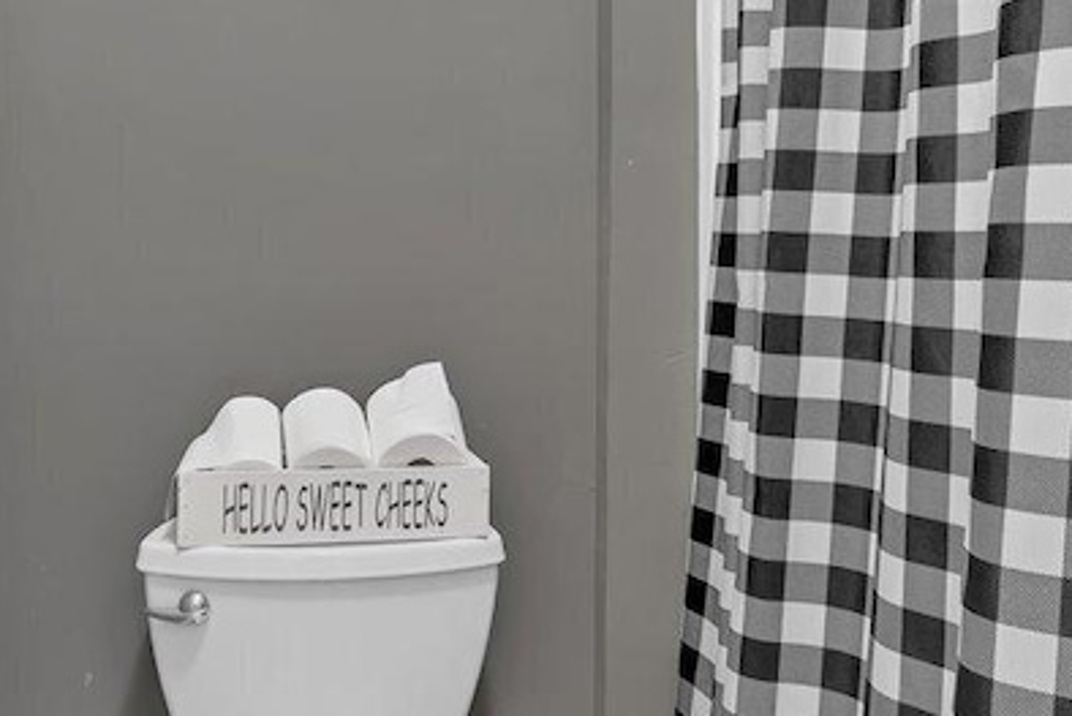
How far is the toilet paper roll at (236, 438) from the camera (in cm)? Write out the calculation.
Endpoints: (180, 461), (283, 460)
Actual size ≈ 12.9 cm
Size in the image = √((283 - 180)² + (461 - 460)²) = 103 px
Focal length ≈ 1300 px
Distance = focal length · actual size / size in the image = 1300 · 12.9 / 103 = 162.8 cm
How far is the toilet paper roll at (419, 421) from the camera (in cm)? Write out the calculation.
Endpoints: (365, 415), (460, 415)
Actual size ≈ 12.2 cm
Size in the image = 460 - 365 = 95 px
Distance = focal length · actual size / size in the image = 1300 · 12.2 / 95 = 166.9 cm
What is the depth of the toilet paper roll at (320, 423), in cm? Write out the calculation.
Endpoints: (281, 428), (367, 428)
Actual size ≈ 10.8 cm
Size in the image = 367 - 281 = 86 px
Distance = focal length · actual size / size in the image = 1300 · 10.8 / 86 = 163.3 cm
